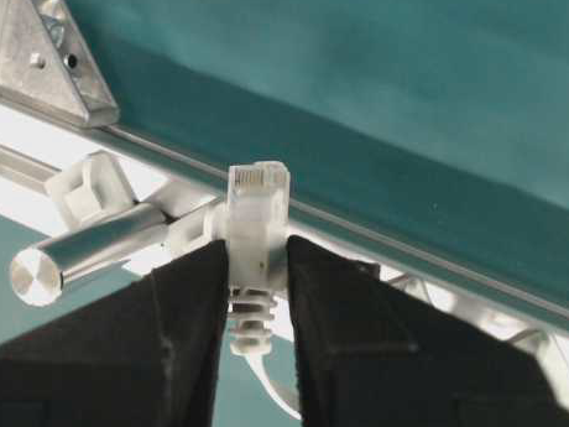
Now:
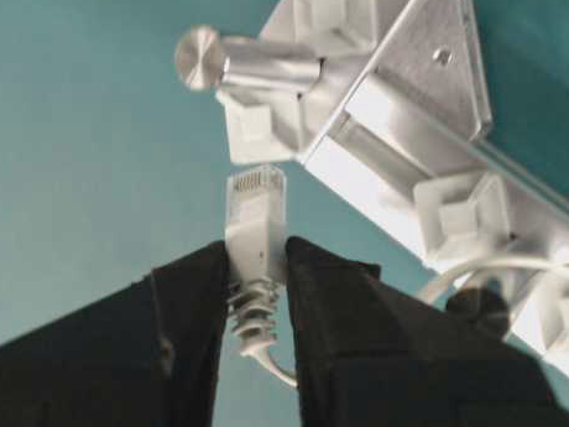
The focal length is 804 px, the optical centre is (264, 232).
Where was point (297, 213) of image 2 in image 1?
[0, 239]
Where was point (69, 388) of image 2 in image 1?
on the gripper
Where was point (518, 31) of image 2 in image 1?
[120, 21]
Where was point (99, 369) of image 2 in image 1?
on the gripper
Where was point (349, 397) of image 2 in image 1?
on the gripper
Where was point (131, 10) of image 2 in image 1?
out of view
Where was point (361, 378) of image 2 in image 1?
on the gripper
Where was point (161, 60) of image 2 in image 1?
out of view
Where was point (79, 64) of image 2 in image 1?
out of view
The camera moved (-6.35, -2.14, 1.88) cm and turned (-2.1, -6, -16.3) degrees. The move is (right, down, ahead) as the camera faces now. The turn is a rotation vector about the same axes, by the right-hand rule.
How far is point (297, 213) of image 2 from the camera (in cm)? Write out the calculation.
Match in image 1: (0, 239)
Lens distortion: small
Without the rotation = (0, 239) rotated by (2.1, 6, 16.3) degrees = (101, 149)
Shift in x = 101 − 297 = -196 px
Pixels from centre = 101 − 264 = -163 px
Depth = (focal length × move right − pixels from centre × move ahead) ÷ shift = (804 × (-6.35) − (-163) × 1.88) ÷ (-196) = (-5105.4 − (-306.44)) ÷ (-196) = -4798.96 ÷ (-196) = 24.5 cm
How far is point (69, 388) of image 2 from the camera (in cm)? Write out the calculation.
Match in image 1: it moves with the camera, so can't triangulate
Depth ≈ 7.9 cm
